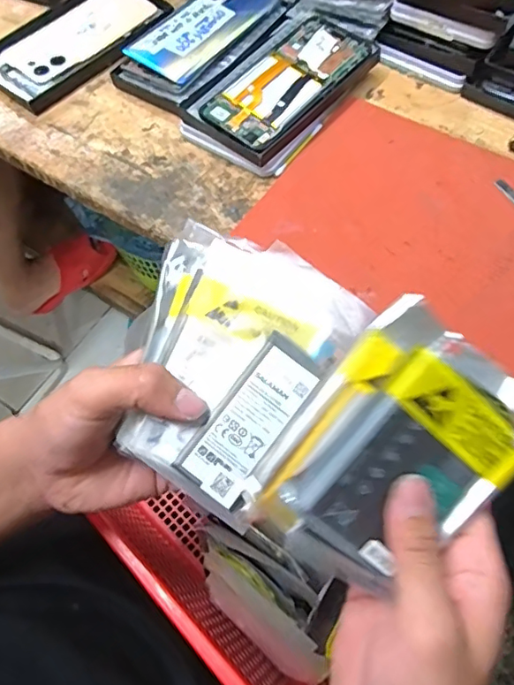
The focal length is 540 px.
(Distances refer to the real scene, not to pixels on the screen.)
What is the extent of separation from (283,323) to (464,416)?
0.330ft

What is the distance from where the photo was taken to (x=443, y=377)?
246 mm

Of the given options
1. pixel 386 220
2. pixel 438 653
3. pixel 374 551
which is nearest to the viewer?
pixel 438 653

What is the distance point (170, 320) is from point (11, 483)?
0.415 feet

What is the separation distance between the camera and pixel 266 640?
317 mm

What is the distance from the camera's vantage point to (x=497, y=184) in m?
0.431

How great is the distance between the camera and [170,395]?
263 millimetres

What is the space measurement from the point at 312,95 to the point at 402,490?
1.143 feet

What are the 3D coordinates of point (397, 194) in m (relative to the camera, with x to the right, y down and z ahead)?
(0.115, -0.120, 0.434)

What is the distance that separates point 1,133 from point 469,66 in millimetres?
429

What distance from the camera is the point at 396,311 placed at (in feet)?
0.838

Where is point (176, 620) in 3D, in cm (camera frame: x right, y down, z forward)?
(-5.1, 17.5, 34.0)

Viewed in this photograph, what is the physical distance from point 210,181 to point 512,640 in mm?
761

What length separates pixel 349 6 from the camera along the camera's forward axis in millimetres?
486

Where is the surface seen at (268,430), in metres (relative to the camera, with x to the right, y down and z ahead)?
(0.006, 0.044, 0.273)

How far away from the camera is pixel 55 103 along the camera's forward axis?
1.686ft

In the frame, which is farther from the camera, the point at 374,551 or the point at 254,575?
the point at 254,575

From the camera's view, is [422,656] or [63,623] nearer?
[422,656]

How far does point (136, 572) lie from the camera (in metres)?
0.357

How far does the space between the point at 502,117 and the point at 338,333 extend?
320 millimetres

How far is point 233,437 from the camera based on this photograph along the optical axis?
273 millimetres

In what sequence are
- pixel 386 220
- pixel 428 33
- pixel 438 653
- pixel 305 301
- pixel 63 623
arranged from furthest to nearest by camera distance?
pixel 428 33 > pixel 386 220 > pixel 63 623 > pixel 305 301 > pixel 438 653

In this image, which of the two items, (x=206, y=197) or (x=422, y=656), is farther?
(x=206, y=197)
